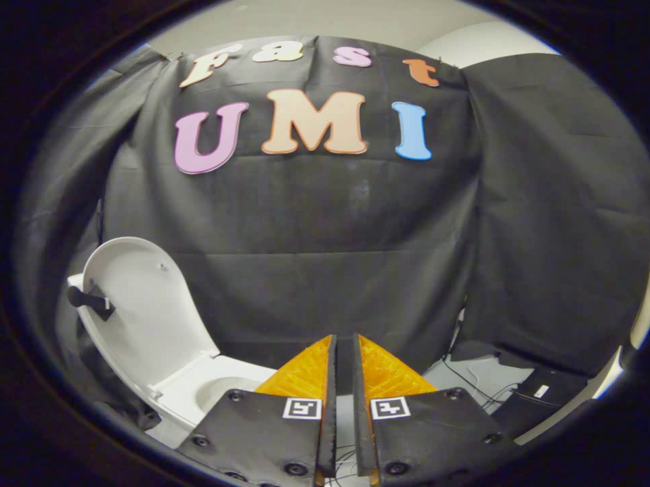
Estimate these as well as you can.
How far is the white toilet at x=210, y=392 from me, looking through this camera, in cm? 35.3 centimetres.
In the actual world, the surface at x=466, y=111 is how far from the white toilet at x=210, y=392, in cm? 152.8 centimetres.
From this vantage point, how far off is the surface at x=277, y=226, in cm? 70.6 centimetres.
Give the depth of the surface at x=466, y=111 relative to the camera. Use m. 0.718 metres.
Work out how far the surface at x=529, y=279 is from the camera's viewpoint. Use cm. 60.0 centimetres.
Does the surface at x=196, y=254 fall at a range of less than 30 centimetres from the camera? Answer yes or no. No.
